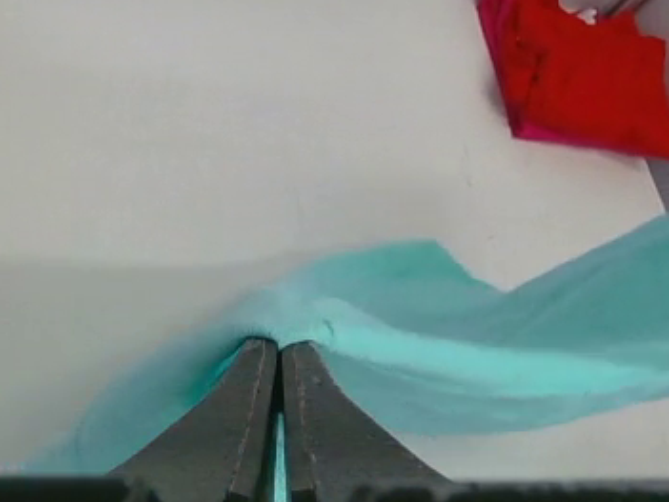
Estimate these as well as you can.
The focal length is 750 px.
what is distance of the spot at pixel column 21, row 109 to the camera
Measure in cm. 64
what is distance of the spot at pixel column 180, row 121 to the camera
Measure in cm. 70
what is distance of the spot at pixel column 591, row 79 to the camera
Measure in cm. 90
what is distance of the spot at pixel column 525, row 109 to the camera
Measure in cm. 87
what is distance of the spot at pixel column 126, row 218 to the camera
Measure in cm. 64
